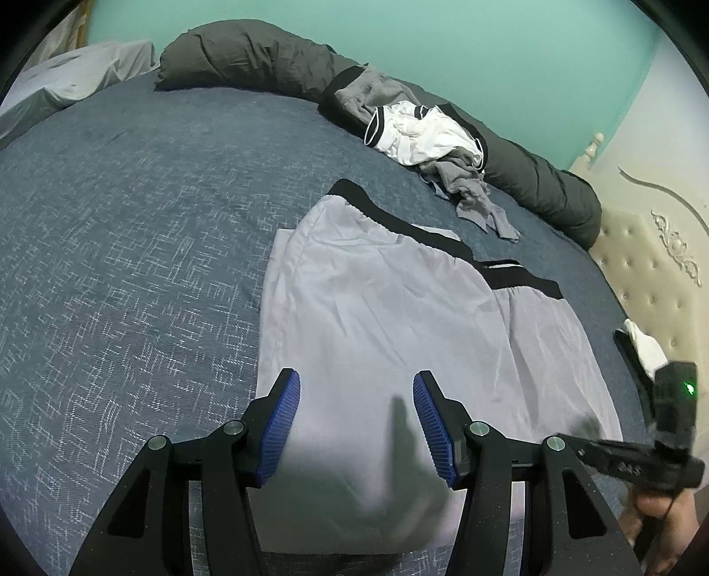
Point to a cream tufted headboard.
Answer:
(656, 266)

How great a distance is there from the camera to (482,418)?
0.19 meters

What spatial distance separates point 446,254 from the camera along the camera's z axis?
299 mm

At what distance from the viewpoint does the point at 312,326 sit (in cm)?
17.1

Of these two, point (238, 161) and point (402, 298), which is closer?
point (402, 298)

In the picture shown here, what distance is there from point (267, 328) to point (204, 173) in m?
0.25

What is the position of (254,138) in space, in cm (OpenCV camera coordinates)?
(-16.9, -27.8, 38.2)

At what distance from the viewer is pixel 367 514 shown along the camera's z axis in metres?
0.12

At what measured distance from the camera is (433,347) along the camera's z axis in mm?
211

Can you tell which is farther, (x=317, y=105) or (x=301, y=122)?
(x=317, y=105)

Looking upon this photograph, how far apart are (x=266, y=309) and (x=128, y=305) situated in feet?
0.37

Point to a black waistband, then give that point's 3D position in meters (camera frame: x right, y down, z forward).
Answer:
(399, 221), at (0.050, -0.092, 0.296)

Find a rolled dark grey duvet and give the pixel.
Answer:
(249, 57)

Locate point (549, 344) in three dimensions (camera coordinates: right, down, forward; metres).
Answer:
(0.258, 0.055, 0.295)

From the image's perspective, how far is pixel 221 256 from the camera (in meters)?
0.21

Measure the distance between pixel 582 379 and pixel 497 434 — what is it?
0.36m

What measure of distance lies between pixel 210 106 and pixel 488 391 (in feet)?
2.29

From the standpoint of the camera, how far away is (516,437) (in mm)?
182

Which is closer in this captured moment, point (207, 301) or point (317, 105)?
point (207, 301)

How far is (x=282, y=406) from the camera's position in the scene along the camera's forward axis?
0.304 feet
